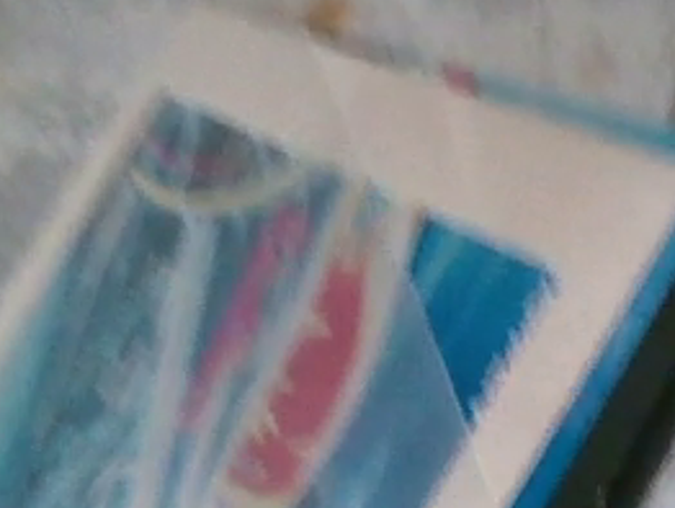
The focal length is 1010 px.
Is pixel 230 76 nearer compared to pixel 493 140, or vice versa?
pixel 493 140

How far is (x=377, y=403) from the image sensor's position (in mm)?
359

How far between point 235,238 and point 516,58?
141 mm

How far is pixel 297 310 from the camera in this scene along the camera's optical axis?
401 millimetres

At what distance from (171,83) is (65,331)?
0.134 m

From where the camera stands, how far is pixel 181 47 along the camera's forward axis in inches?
20.58

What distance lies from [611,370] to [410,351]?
0.077 metres

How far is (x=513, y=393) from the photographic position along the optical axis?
1.078 feet

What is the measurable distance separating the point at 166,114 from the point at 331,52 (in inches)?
3.93

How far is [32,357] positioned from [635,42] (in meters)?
0.311

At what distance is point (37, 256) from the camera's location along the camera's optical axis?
522 millimetres

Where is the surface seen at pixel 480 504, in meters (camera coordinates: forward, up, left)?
(0.320, -0.081, -0.046)

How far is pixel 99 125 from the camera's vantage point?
0.540 m

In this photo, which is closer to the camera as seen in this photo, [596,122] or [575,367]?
[575,367]

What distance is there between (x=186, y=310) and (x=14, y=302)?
12.5cm

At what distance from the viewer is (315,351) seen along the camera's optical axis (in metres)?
0.386

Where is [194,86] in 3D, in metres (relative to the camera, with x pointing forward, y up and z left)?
(0.503, 0.081, 0.069)

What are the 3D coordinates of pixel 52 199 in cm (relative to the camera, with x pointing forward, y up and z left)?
(53.6, 2.8, 14.7)

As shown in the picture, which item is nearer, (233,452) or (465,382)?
(465,382)

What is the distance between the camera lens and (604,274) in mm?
328

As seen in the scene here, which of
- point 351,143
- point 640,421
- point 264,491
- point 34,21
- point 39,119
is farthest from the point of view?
point 34,21

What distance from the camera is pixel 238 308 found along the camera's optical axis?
0.421 metres

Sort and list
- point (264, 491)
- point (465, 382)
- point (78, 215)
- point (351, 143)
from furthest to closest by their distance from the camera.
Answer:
point (78, 215) > point (351, 143) > point (264, 491) > point (465, 382)
